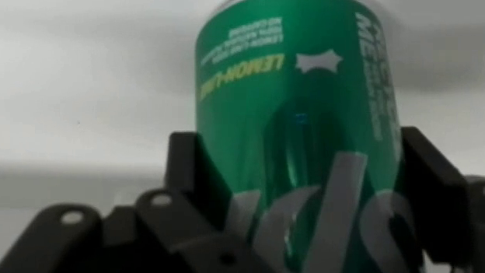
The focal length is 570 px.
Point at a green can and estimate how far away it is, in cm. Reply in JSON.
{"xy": [299, 134], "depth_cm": 13.5}
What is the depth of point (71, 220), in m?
0.115
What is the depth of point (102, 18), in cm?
17.6
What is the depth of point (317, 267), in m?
0.121
